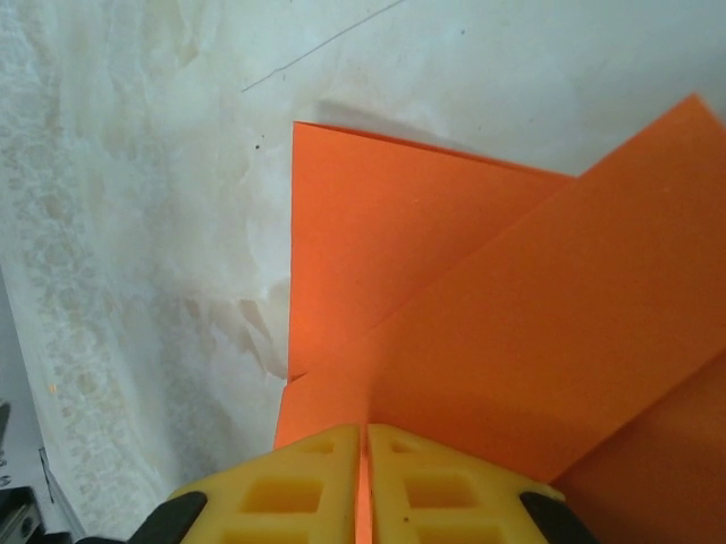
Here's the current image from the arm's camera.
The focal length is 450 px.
How far does the point at 47,350 lie from the point of view of this shot? No need to be exact. Reply in plain English.

Its depth is about 14 inches.

Please tell me the depth of the point at 296,258 as seen from the camera. No need to be exact. Reply in plain English.

That's 4 inches.

What depth would a depth sensor at the camera report for the point at 269,510? No need to be exact. Reply in plain English.

About 3 inches.

Depth-wise, which is further back, the point at 692,365 or the point at 64,315? Reply in plain English.

The point at 64,315 is further away.

Depth check: is the point at 618,64 in front of the point at 352,333 from the camera's point of view? Reply YES or NO.

YES.

how far away is the point at 64,315 from the point at 269,510
No need to be exact. Reply in plain English.

Straight line: 11 inches.

